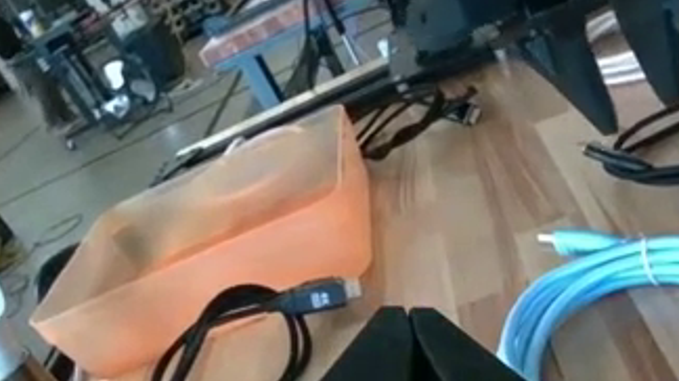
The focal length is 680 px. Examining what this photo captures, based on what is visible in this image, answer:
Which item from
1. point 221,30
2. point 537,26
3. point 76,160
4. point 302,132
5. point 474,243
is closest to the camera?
point 537,26

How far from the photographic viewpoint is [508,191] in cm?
47.4

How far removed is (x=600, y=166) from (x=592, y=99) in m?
0.102

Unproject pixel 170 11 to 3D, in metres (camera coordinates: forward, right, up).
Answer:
(5.129, -1.248, 1.319)

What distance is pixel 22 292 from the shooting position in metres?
3.411

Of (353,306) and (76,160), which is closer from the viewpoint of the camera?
(353,306)

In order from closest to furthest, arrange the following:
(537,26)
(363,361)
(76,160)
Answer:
1. (363,361)
2. (537,26)
3. (76,160)

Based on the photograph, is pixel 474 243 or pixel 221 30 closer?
pixel 474 243

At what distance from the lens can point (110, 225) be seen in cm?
63.3

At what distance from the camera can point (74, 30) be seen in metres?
5.109

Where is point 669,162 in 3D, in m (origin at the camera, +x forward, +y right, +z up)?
(0.413, 0.203, 0.017)

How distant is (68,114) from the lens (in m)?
5.249

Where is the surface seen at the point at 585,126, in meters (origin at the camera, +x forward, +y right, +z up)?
(0.501, 0.182, 0.047)

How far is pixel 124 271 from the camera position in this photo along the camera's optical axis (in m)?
0.609

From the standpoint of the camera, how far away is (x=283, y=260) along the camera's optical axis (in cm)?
45.0

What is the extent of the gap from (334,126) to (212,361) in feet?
0.743

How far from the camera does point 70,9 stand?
509.5 centimetres

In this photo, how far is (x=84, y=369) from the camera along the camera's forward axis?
0.479m

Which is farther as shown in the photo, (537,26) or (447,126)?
(447,126)

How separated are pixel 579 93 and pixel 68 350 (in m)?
0.374

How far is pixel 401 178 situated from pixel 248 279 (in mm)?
175

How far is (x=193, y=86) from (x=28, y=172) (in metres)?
1.383

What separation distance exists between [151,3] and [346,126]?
16.146 ft
